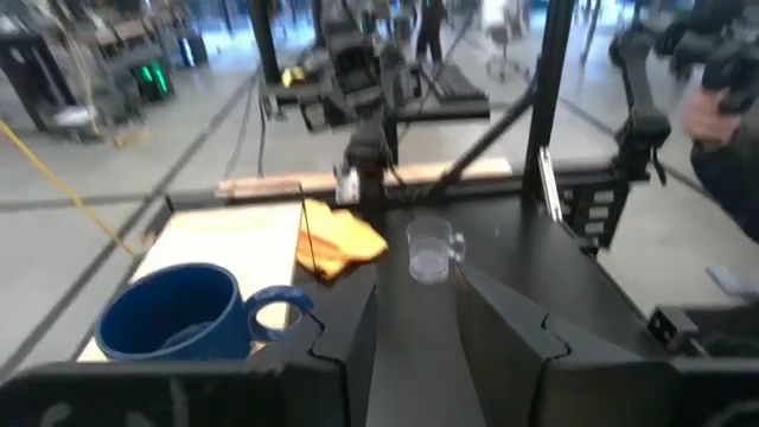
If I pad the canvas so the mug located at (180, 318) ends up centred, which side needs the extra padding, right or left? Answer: Left
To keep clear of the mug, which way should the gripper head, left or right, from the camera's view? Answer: Right
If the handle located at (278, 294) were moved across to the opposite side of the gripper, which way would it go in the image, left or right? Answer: Right
